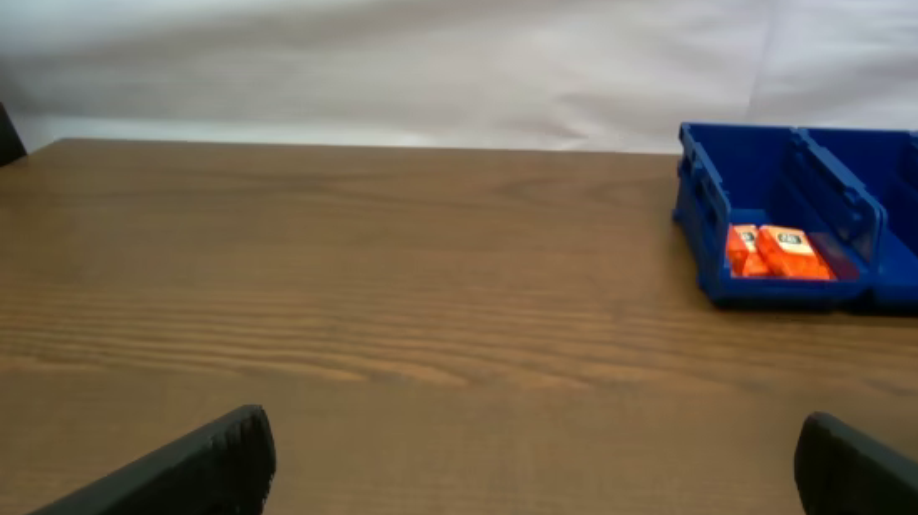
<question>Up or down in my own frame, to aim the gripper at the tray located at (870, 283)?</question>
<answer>down</answer>
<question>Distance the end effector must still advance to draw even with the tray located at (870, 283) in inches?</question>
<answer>10</answer>
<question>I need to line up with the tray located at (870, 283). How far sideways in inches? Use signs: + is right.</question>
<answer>8</answer>
